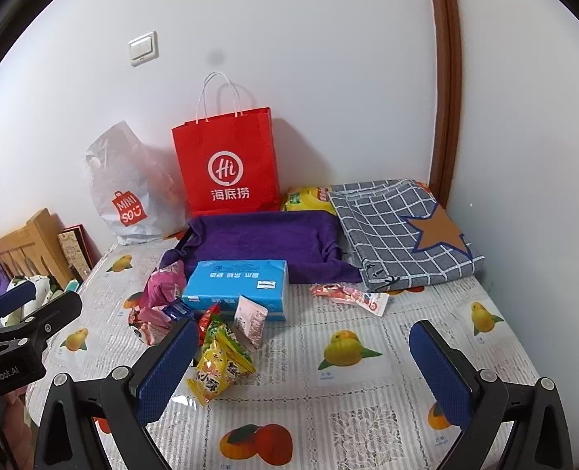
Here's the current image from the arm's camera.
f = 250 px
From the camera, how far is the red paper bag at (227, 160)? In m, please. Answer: 0.536 m
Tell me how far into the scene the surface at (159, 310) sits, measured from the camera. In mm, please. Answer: 315 mm
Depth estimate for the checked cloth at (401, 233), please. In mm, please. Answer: 496 mm
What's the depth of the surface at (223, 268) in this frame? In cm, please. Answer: 38.4 cm
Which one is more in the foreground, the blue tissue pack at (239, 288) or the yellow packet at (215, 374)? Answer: the yellow packet
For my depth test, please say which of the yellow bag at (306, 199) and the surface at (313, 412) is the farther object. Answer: the yellow bag at (306, 199)
